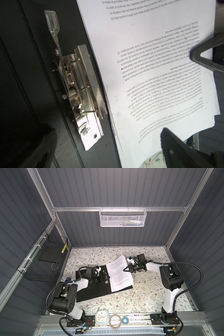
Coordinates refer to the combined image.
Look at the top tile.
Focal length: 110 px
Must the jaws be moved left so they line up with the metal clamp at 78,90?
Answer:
Yes
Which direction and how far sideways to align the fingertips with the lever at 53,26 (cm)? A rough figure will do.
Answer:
Left 5 centimetres
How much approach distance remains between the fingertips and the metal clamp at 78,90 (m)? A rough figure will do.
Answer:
0.03 metres
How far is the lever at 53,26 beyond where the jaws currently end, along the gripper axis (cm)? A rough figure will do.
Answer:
4 centimetres
